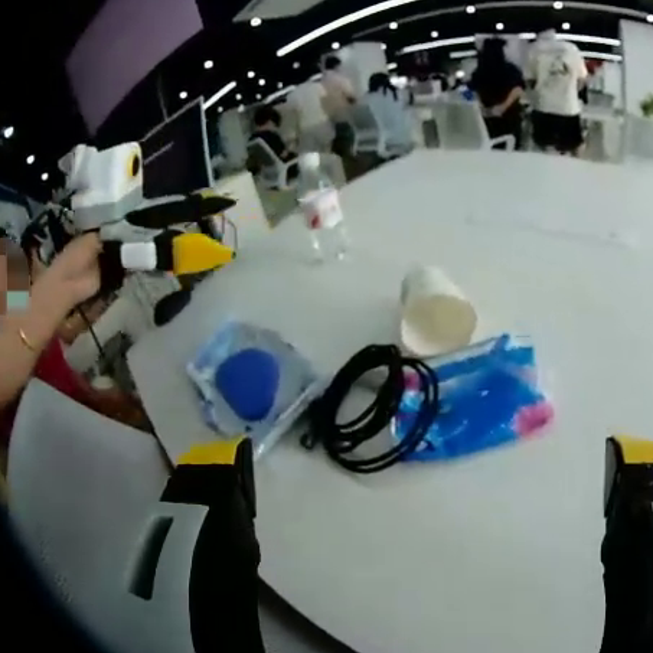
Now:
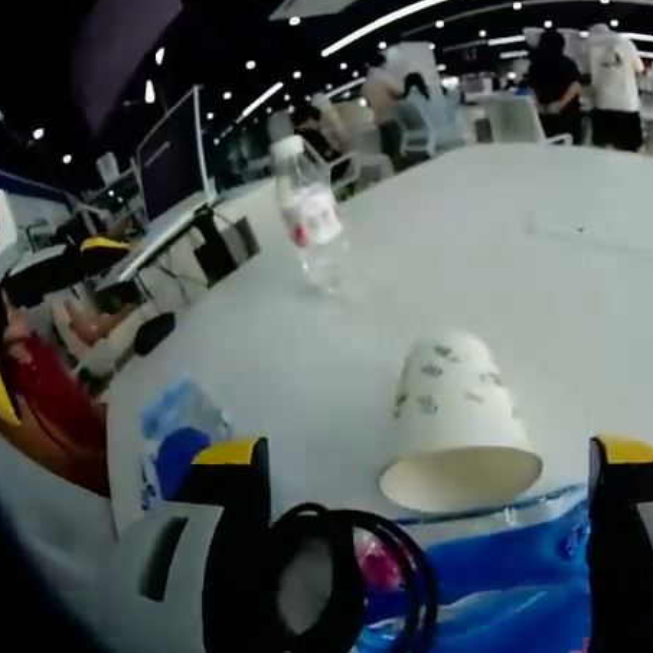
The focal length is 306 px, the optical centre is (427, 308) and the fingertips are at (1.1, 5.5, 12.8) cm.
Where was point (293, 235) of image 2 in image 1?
[308, 222]
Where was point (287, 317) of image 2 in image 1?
[303, 278]
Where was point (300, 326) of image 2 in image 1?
[315, 282]
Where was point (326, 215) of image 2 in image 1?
[337, 210]
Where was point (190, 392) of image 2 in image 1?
[237, 329]
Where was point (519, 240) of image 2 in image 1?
[467, 226]
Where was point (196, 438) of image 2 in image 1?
[257, 355]
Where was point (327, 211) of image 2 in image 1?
[338, 207]
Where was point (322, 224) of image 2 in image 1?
[331, 214]
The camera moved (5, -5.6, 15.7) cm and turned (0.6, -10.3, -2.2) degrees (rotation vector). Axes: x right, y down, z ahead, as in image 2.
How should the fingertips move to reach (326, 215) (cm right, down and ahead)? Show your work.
Match in image 1: (337, 210)
Lens distortion: small
Without the rotation = (337, 210) rotated by (-0.6, 10.3, 2.2) degrees = (398, 215)
Parallax in x = 398 - 326 = 72 px
Pixels from centre = 398 - 427 = -29 px
Depth = (focal length * move right - pixels from centre * move ahead) / parallax = (306 * 5 - (-29) * 15.7) / 72 = (1530 - (-455.3)) / 72 = 1985.3 / 72 = 27.6 cm
Right of the camera ≈ -9.7 cm
Down from the camera ≈ -9.0 cm
From the fingertips = (right, down, depth) - fingertips = (-9.7, -9.0, 27.6) - (1.1, 5.5, 12.8) = (-10.8, -14.5, 14.8) cm
If I closed now, would that point be between the fingertips? no
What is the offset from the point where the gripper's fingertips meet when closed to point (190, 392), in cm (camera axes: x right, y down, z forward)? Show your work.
Match in image 1: (237, 329)
Lens distortion: too large to triangulate
Estimated depth ≈ 21.3 cm
Right of the camera ≈ -21.9 cm
Down from the camera ≈ 7.8 cm
From the fingertips = (right, down, depth) - fingertips = (-21.9, 7.8, 21.3) - (1.1, 5.5, 12.8) = (-23.0, 2.3, 8.5) cm
If I closed now, would that point be between the fingertips? no
